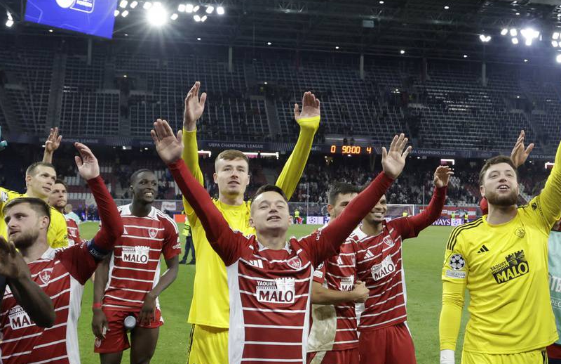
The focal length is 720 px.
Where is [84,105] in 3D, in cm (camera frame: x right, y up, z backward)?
(-1347, 525, -5341)

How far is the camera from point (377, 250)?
5.87m

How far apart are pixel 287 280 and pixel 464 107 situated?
55934 mm

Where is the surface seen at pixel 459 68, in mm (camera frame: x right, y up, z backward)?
(15420, 9663, -61027)

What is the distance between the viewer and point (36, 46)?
5627cm

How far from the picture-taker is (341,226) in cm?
428

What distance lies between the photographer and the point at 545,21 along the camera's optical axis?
50565 millimetres

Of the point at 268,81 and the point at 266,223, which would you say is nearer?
the point at 266,223

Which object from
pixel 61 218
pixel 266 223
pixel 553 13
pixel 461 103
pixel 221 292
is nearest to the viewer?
pixel 266 223

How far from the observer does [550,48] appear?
5720 cm

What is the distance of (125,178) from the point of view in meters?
52.9

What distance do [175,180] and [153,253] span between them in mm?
2824

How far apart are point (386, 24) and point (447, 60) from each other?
37.4 ft

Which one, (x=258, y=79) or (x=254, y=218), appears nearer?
(x=254, y=218)

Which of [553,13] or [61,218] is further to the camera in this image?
[553,13]

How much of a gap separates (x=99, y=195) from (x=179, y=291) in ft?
43.5

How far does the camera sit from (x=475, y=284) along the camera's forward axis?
14.6 ft

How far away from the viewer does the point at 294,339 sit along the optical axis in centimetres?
412

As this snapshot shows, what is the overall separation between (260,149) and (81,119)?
12.3 metres

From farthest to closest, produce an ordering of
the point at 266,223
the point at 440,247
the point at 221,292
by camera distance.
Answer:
the point at 440,247 → the point at 221,292 → the point at 266,223

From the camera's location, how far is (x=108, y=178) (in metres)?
53.2

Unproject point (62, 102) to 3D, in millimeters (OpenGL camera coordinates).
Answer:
(-14994, 5422, -53499)

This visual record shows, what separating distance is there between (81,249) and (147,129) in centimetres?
4807
